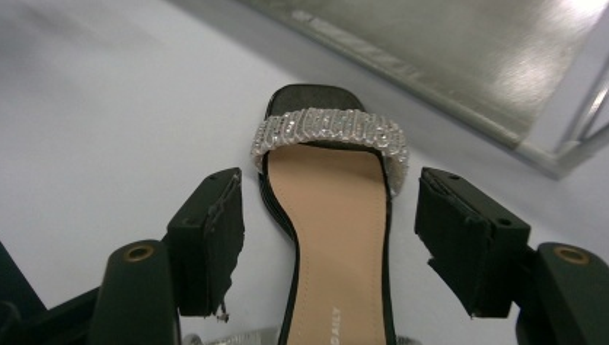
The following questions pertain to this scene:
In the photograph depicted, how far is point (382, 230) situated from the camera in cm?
18.4

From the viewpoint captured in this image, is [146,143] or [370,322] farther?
[146,143]

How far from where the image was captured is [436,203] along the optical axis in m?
0.089

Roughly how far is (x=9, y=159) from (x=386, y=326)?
29.4 cm

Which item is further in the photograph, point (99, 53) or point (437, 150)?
point (99, 53)

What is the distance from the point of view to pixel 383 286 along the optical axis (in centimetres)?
16.4

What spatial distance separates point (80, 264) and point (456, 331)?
233 millimetres

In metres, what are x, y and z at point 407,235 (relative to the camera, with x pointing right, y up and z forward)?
(0.066, -0.040, 0.205)

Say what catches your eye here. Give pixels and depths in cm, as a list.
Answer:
- sandal (325, 187): 20.0 cm

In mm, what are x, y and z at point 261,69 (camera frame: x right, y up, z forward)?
(-38, 91, 278)

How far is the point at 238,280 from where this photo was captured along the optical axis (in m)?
0.195

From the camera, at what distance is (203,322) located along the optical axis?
184mm

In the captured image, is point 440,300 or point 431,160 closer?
point 440,300

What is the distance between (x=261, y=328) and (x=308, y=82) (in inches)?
7.49

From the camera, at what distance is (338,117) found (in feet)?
0.624

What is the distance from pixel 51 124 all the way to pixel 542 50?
1.390 feet

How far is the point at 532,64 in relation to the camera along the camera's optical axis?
270mm

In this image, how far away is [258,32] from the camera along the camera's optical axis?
301 millimetres
